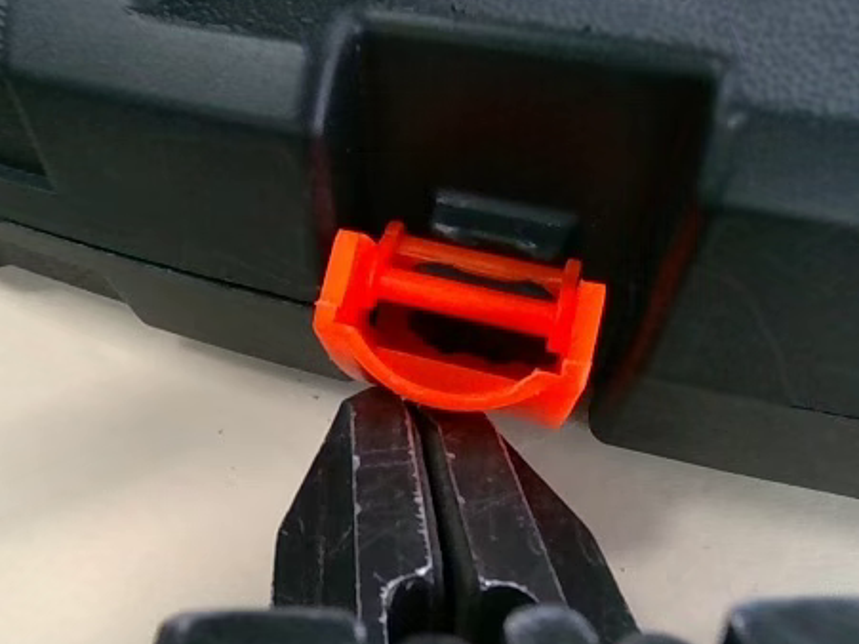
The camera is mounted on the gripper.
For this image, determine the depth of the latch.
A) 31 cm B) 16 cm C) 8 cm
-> C)
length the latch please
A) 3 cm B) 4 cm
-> A)
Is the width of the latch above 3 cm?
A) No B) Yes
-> A)
